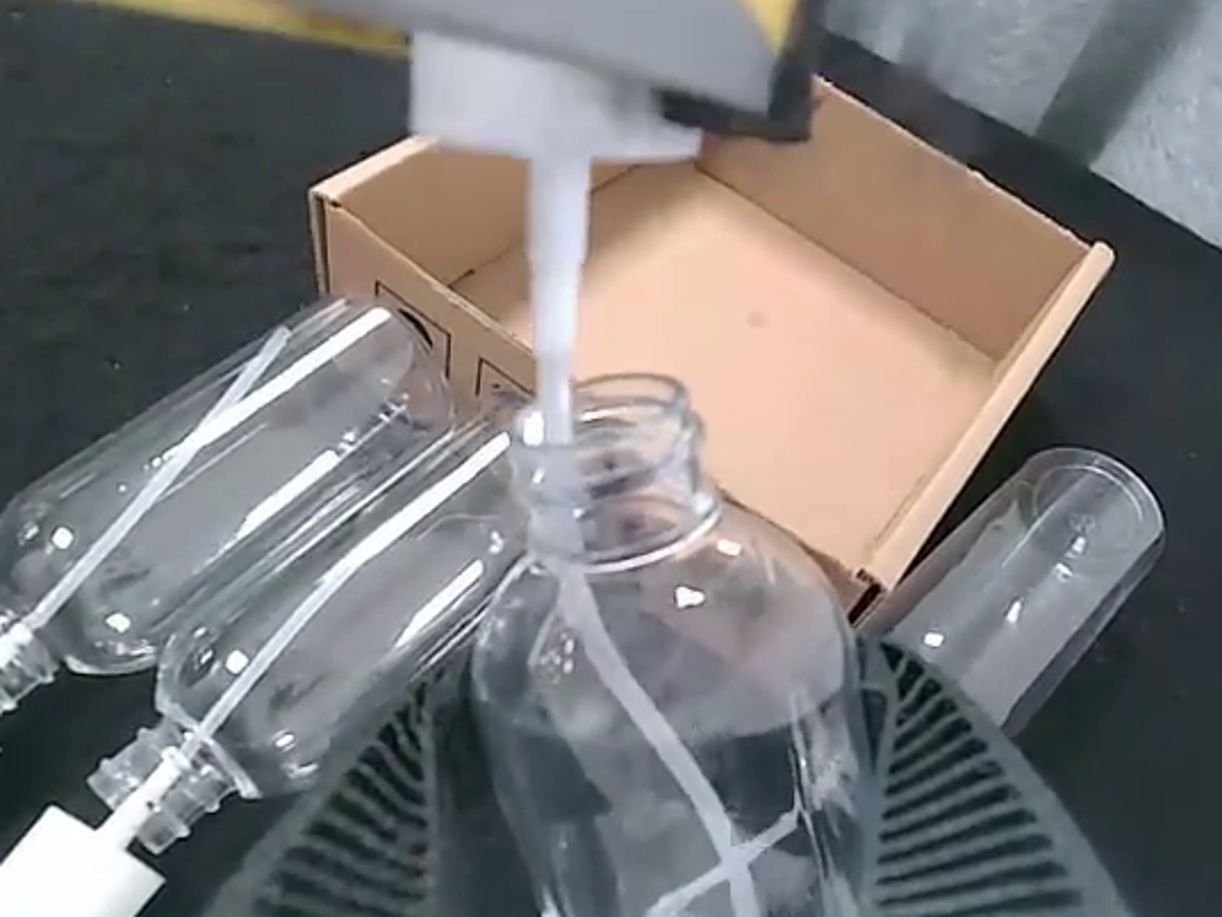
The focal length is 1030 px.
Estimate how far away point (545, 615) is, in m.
0.104
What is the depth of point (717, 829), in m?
0.107
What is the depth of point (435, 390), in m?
0.232
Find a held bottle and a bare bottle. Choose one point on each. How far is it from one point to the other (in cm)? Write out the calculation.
Held bottle: pixel (663, 656), depth ≈ 10.0 cm
Bare bottle: pixel (1027, 567), depth ≈ 24.2 cm
Gap across the image ≈ 8.3 cm
Depth gap = 24.2 - 10.0 = 14.2 cm
Total distance = √(gap across the image² + depth gap²) = √(8.3² + 14.2²) = 16.4 cm
